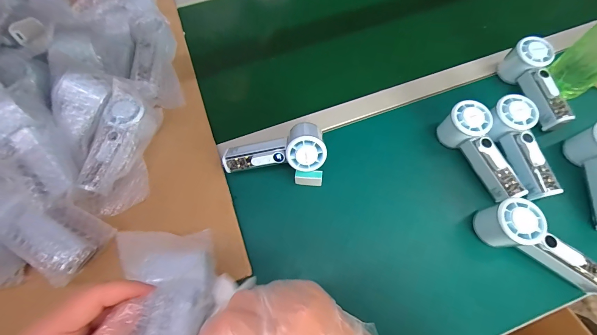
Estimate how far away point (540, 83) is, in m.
0.422
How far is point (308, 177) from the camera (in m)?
0.404
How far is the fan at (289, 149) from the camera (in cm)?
41.4
